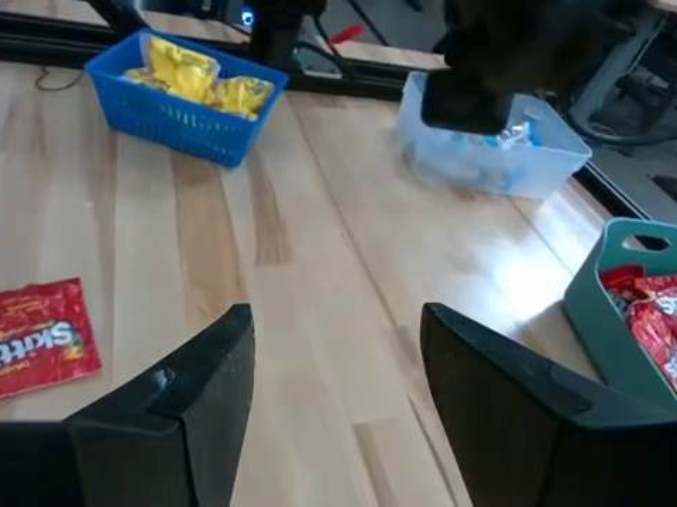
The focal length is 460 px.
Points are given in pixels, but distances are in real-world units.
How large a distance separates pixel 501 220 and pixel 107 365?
385mm

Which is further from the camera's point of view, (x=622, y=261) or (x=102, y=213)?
(x=622, y=261)

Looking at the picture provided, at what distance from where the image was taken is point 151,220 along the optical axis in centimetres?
33.8

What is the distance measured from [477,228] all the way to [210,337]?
405 mm

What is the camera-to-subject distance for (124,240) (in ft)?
1.040

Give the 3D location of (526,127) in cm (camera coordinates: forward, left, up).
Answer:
(54.5, -21.7, 14.6)

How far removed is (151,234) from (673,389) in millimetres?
375

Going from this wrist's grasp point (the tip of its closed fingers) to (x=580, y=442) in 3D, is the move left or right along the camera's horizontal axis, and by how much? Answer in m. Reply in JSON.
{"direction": "right", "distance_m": 0.028}

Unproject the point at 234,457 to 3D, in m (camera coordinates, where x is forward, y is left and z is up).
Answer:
(0.082, 0.019, -0.037)

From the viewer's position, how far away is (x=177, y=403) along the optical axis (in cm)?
6.0

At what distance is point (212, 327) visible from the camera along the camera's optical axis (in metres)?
0.089

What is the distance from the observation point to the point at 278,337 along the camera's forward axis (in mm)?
299

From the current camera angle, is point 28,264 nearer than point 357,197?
Yes

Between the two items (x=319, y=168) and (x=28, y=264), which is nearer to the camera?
(x=28, y=264)

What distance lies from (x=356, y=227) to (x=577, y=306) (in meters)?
0.189

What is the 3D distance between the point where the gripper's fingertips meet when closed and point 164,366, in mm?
50

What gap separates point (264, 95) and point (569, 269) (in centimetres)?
33.0

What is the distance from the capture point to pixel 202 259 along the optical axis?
326 mm

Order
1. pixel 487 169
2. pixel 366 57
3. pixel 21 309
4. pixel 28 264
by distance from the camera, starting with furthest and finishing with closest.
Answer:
pixel 366 57 → pixel 487 169 → pixel 28 264 → pixel 21 309

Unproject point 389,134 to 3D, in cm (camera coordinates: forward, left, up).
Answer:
(54.3, -5.9, 14.0)

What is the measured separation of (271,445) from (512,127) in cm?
44.6

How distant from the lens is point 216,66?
0.412 metres

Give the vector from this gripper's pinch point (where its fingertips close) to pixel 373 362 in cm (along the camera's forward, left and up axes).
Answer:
(19.8, -1.9, -5.4)

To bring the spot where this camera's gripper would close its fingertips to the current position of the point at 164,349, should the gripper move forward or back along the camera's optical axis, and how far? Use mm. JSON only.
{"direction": "forward", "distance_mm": 158}

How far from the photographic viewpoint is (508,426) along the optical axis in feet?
0.247

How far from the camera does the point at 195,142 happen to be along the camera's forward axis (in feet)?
1.290

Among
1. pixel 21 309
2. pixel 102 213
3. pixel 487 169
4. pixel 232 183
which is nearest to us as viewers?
pixel 21 309
